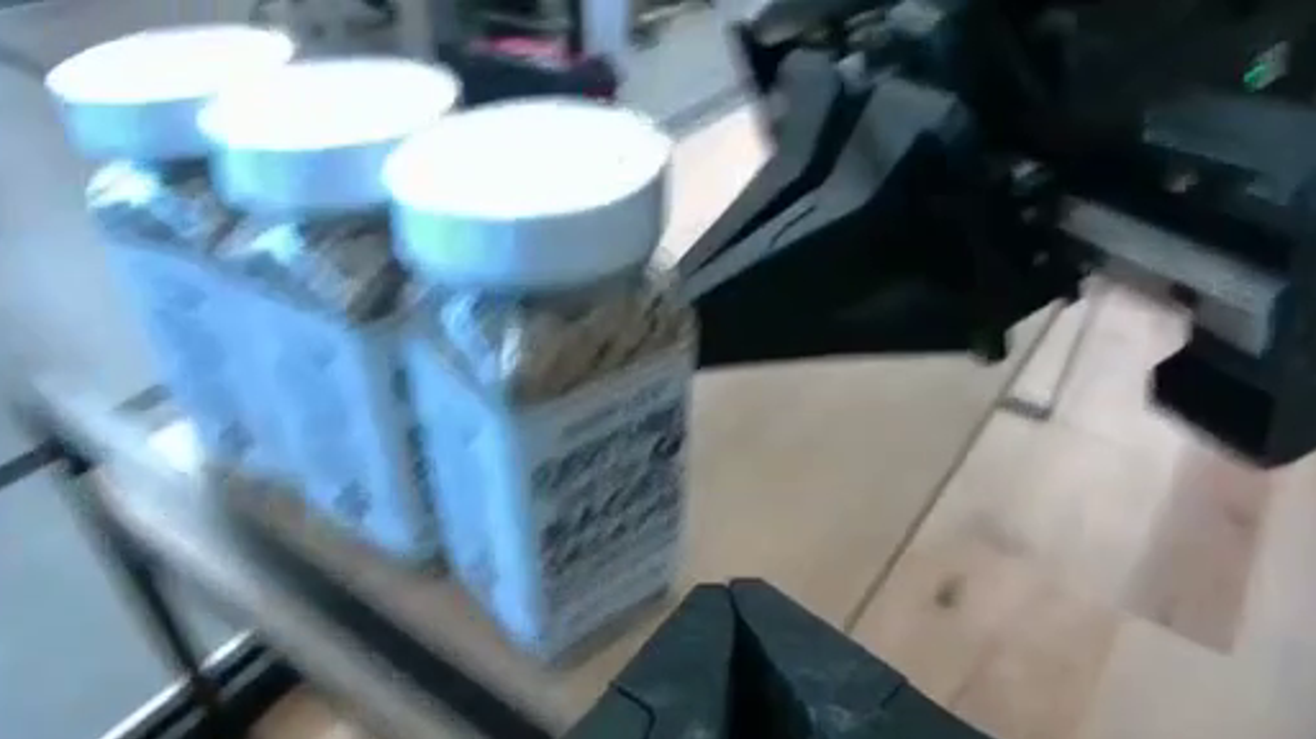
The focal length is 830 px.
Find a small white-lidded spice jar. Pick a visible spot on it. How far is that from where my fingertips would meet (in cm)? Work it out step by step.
Where the fingertips would meet: pixel (721, 614), depth ≈ 11.0 cm
Small white-lidded spice jar: pixel (550, 350), depth ≈ 13.3 cm
Ahead = object depth - fingertip depth = 13.3 - 11.0 = 2.3 cm
Right of the fingertips ≈ -2.5 cm
Down from the fingertips ≈ -3.8 cm
Distance = √(ahead² + right² + down²) = √(2.3² + (-2.5)² + (-3.8)²) = 5.1 cm
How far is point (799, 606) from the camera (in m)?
0.094
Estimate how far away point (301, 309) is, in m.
0.161
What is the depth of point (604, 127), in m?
0.141
